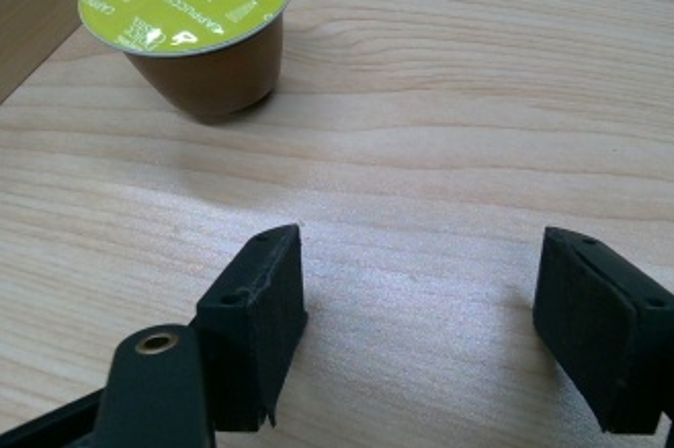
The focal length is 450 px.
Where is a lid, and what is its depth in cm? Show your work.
Location: (154, 27)
Opposite edges: (89, 28), (259, 28)
Span in pixels = 259 − 89 = 170 px
Real span ≈ 4.0 cm
Depth = focal length × real span / span in pixels = 450 × 4.0 / 170 = 10.6 cm
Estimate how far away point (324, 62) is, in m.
0.151
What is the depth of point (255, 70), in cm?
12.0
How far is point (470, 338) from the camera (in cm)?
10.4
